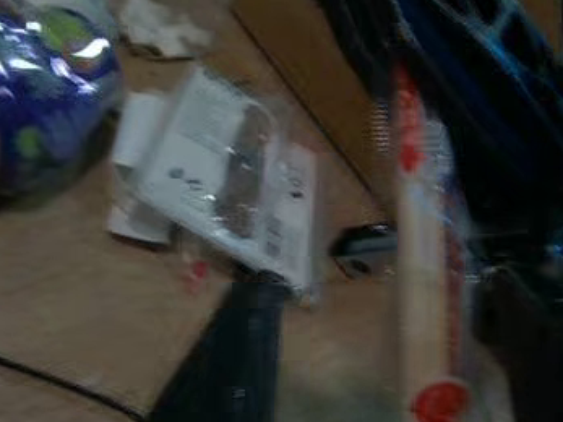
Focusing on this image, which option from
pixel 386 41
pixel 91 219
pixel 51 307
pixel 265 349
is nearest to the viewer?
pixel 265 349

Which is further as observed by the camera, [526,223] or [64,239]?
[64,239]

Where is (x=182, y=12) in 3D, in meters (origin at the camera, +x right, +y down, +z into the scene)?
(-0.084, -0.171, 0.566)

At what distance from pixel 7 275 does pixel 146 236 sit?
73 millimetres

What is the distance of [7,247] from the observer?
0.26 metres

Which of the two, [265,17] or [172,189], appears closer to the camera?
[172,189]

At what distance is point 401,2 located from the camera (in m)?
0.11

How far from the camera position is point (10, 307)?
238 millimetres

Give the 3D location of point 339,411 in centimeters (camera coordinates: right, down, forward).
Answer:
(2.6, 8.7, 29.1)

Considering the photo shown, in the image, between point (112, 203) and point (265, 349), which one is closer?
point (265, 349)

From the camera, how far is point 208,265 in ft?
1.05

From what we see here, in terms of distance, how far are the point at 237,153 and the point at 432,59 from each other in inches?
10.23

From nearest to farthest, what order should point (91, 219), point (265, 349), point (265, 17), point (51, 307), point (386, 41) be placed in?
1. point (265, 349)
2. point (386, 41)
3. point (51, 307)
4. point (91, 219)
5. point (265, 17)

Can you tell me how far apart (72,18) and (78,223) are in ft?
0.35

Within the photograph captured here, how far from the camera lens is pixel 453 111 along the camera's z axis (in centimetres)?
11.4

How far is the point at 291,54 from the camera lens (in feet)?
1.86

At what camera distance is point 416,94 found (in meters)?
0.11

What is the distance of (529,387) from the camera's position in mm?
88

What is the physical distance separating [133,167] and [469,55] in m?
0.23

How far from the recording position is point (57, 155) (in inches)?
11.24

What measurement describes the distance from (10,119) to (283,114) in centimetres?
27.2

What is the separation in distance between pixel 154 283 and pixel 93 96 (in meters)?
0.09

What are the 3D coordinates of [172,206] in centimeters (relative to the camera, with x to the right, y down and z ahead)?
(-5.0, -0.2, 31.1)
